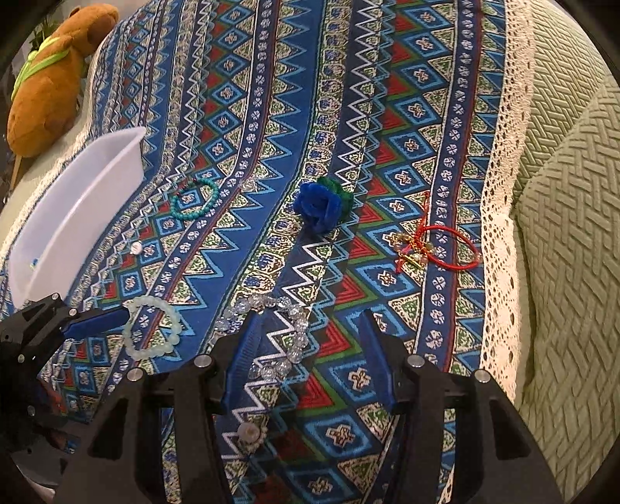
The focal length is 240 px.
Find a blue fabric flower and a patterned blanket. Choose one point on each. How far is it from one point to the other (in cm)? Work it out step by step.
Blue fabric flower: pixel (319, 207), depth ~ 15.7 cm
Patterned blanket: pixel (384, 97), depth ~ 17.7 cm
Difference across the image ~ 13.3 cm
Depth difference = 17.7 - 15.7 = 2.0 cm
Straight-line distance = sqrt(difference across the image**2 + depth difference**2) = sqrt(13.3**2 + 2.0**2) = 13.4 cm
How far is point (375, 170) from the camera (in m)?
0.210
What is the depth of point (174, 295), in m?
0.165
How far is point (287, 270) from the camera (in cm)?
17.0
